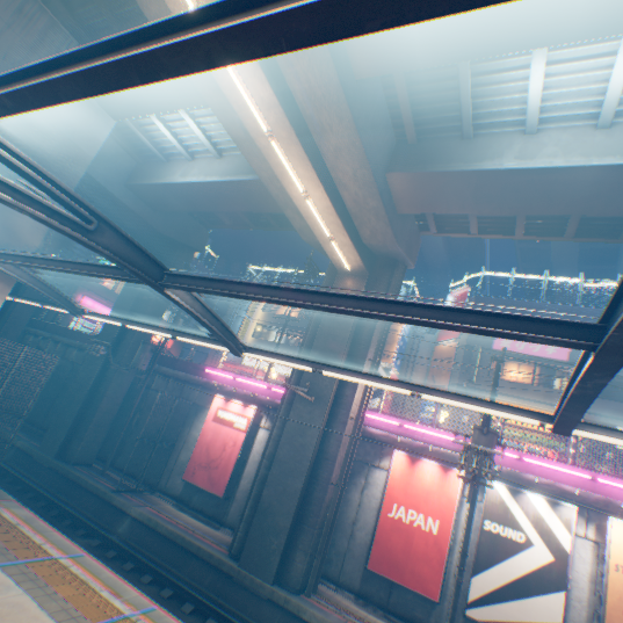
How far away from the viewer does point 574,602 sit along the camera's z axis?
443 inches

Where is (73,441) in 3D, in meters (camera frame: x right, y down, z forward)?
(-12.67, 6.98, 19.82)

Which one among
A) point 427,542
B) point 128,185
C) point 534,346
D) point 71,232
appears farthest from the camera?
point 534,346

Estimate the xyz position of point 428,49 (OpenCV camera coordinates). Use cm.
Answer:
(270, -599, 871)

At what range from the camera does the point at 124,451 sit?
69.3 feet

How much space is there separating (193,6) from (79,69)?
6.65 metres

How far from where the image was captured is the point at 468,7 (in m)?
1.63

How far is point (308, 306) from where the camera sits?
5670 millimetres

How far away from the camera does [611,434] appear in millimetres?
5971

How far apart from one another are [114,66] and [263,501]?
14.4 meters

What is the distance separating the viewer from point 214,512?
17.4m

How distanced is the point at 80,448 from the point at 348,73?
21257 mm

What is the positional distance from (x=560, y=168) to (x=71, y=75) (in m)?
11.6

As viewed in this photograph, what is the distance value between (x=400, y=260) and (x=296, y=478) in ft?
33.6

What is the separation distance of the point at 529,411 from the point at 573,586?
9678mm

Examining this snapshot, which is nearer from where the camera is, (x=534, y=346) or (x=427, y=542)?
(x=427, y=542)

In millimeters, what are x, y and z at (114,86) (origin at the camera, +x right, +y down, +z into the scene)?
(-1426, -1624, 2792)

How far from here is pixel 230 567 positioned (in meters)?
13.3

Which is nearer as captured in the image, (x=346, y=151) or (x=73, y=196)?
(x=73, y=196)

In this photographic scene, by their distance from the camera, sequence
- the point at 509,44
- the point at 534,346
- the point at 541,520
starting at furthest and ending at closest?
1. the point at 534,346
2. the point at 541,520
3. the point at 509,44

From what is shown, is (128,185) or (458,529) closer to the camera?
(458,529)

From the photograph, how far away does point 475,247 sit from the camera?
44.5 meters

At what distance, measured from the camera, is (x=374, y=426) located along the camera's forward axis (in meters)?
16.0
